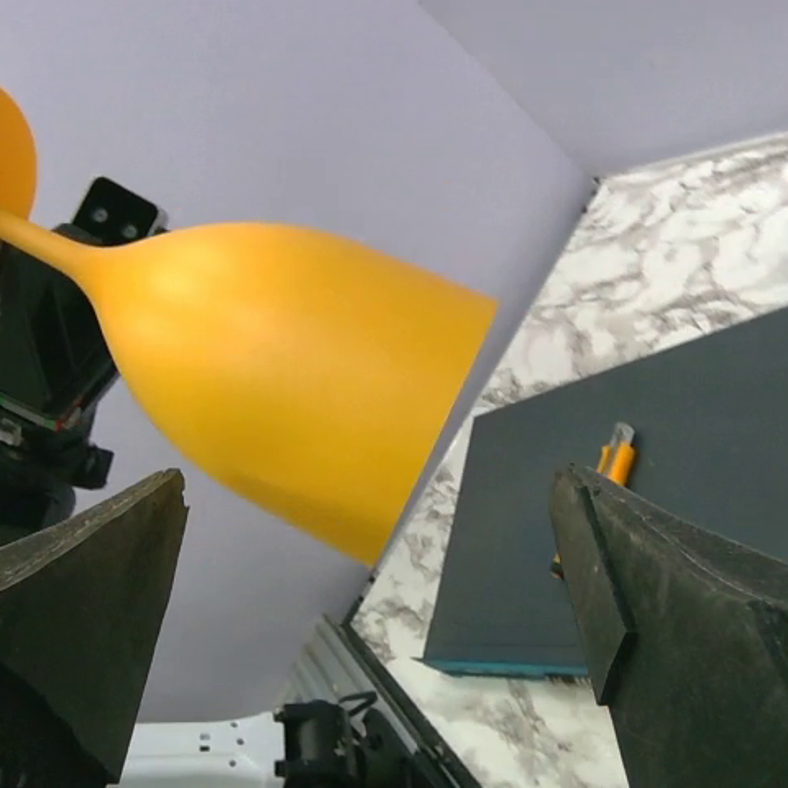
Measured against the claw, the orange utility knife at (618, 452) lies right.
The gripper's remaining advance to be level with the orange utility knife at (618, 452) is 24.0 centimetres.
